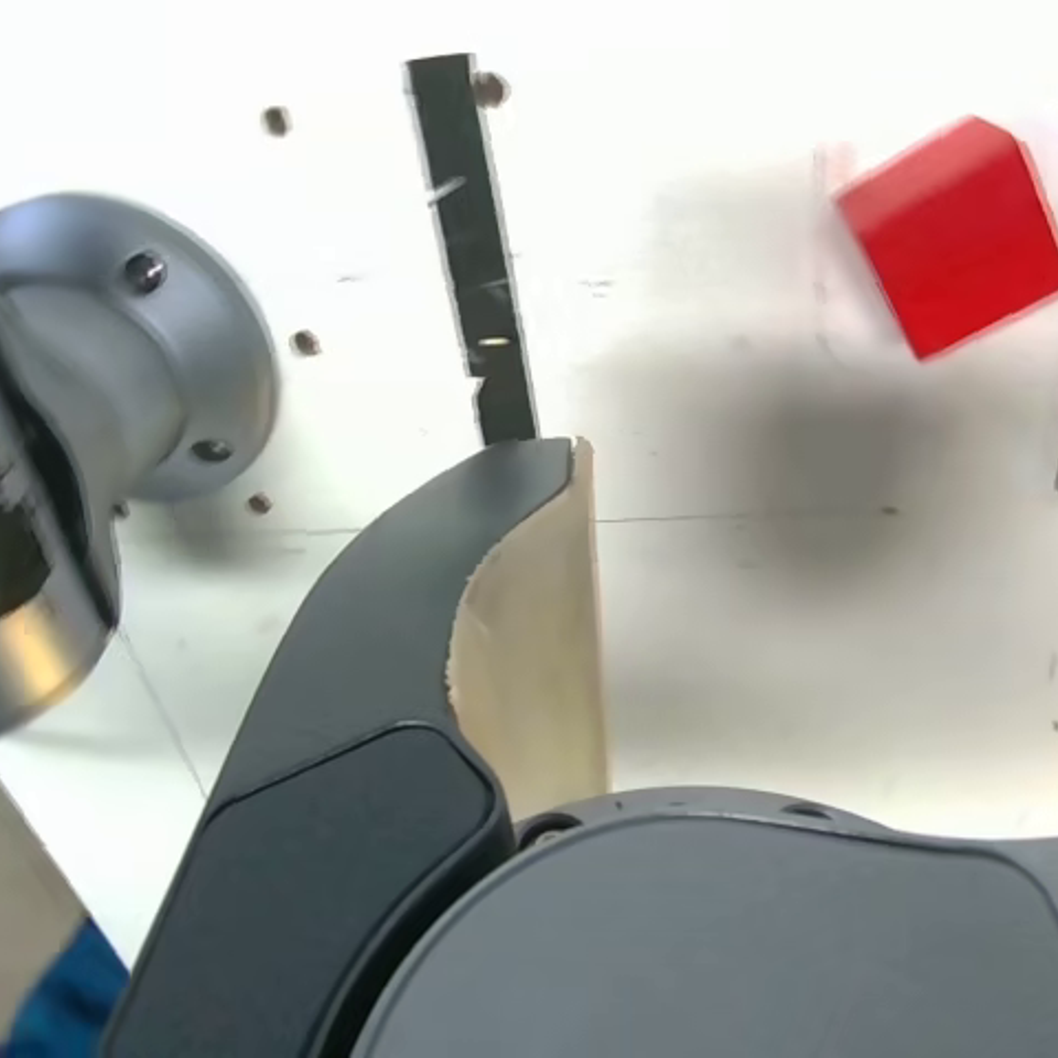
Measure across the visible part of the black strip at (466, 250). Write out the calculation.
True size ≈ 1.8 cm
Endpoints: (444, 255), (502, 244)
Apparent size = √((502 − 444)² + (255 − 244)²) = 59 px
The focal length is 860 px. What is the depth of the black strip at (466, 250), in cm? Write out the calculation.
Depth = focal length × true size ÷ apparent size = 860 × 1.8 ÷ 59 = 26.2 cm
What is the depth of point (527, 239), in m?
0.257
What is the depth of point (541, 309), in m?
0.268
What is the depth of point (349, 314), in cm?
27.5
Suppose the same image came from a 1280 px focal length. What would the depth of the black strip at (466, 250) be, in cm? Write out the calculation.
Depth = focal length × true size ÷ apparent size = 1280 × 1.8 ÷ 59 = 39.1 cm
